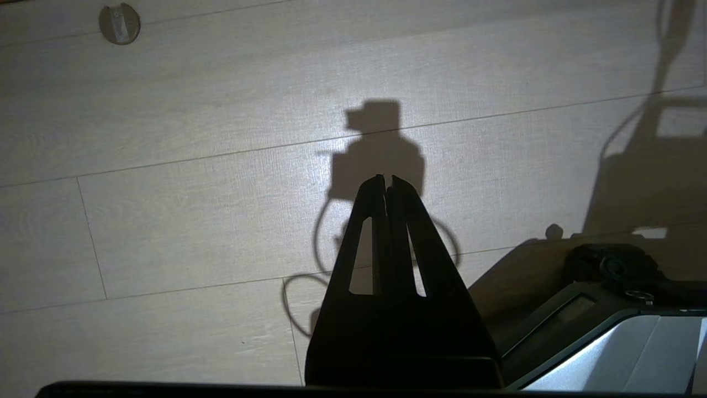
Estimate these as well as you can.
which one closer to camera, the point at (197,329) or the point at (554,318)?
The point at (554,318)

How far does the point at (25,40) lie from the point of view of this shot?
51.1 centimetres

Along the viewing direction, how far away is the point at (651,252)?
53.5 centimetres

